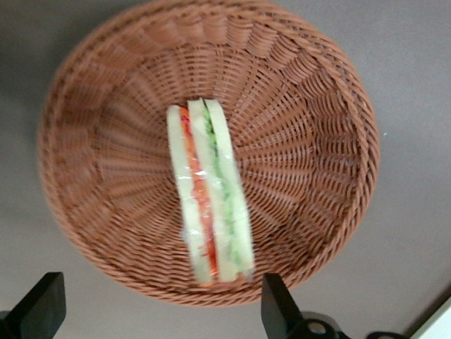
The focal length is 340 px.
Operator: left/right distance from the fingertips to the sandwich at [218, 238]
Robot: 33 mm right
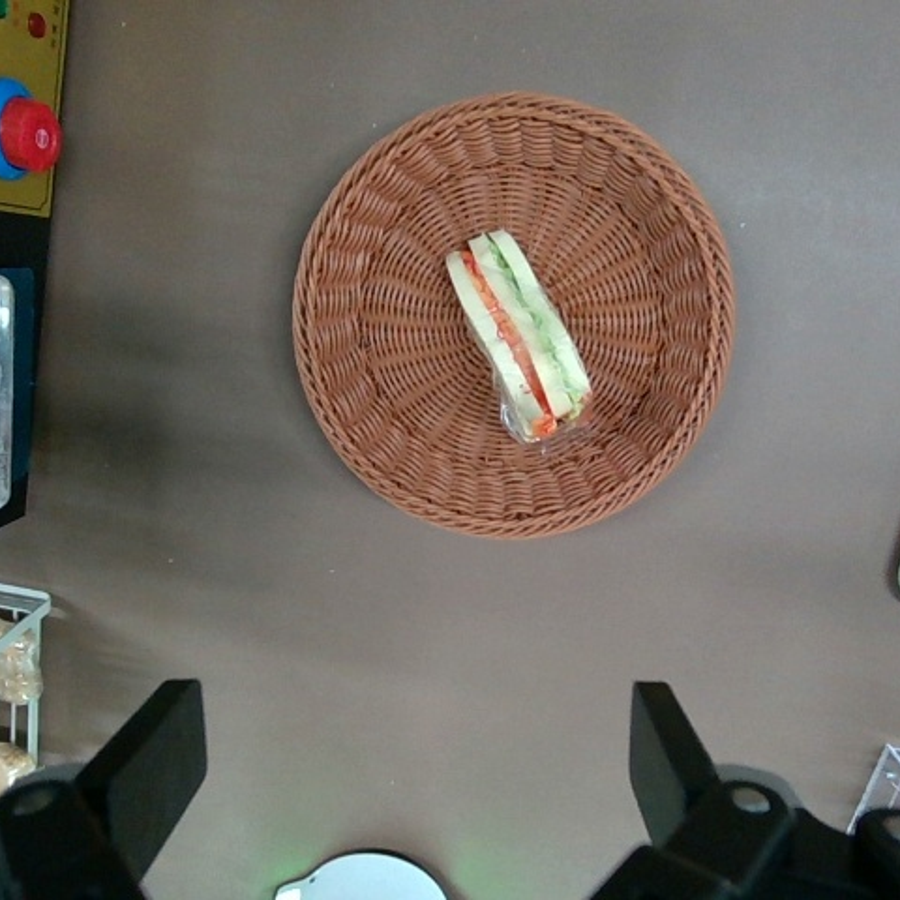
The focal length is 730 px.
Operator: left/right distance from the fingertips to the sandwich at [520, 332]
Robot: 40 mm right
